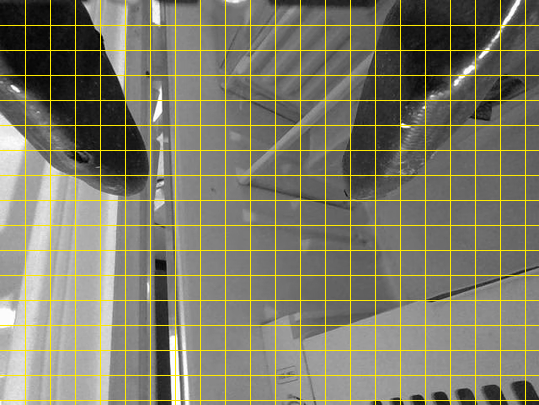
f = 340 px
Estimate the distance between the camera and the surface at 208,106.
455 mm
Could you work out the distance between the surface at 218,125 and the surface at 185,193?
126 mm
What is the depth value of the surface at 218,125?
445 mm
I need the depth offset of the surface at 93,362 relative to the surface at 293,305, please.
-146 mm
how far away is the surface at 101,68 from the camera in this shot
79 mm
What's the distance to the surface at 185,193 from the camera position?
360 mm
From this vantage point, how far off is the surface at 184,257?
319 mm
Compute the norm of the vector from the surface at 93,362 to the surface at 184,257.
121 mm
